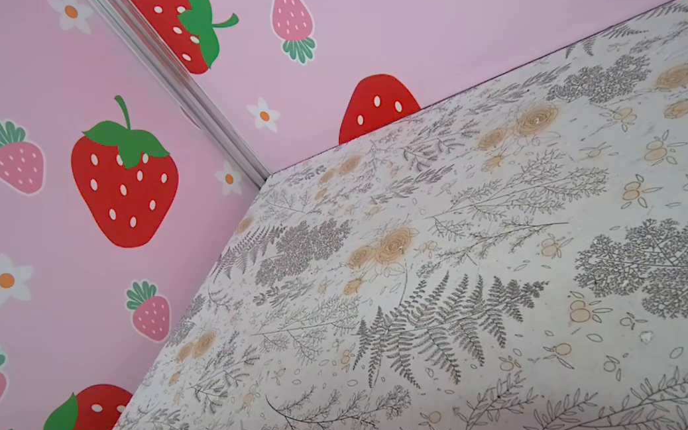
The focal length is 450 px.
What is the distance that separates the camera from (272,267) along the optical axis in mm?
582

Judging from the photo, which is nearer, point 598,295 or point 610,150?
point 598,295

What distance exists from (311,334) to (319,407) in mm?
84

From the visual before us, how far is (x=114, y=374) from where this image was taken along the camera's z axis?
62.3 cm

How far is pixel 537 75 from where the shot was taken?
507mm

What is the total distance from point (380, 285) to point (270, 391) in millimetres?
141

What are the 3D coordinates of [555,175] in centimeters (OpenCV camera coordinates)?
(17.1, -2.7, 38.5)

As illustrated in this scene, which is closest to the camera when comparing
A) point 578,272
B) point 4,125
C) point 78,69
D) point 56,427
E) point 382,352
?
point 578,272

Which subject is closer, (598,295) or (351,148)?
(598,295)

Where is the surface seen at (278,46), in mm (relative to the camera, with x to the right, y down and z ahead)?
(-101, -231, 696)

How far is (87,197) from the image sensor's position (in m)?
0.651

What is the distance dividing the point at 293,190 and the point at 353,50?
0.211 meters

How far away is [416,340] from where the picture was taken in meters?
0.346

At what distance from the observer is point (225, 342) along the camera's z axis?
523mm

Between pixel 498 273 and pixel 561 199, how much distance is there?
0.245 feet

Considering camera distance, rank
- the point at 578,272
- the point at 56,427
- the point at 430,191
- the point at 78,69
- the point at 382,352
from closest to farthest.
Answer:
the point at 578,272, the point at 382,352, the point at 430,191, the point at 56,427, the point at 78,69

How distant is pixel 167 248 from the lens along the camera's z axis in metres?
0.731

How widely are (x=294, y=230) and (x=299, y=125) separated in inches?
9.00

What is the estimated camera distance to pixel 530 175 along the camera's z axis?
1.323ft

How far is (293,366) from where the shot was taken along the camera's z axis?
1.357ft

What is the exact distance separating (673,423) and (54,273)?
2.231 ft

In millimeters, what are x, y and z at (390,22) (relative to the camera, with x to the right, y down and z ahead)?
(55, -225, 610)

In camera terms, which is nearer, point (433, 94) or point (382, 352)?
point (382, 352)
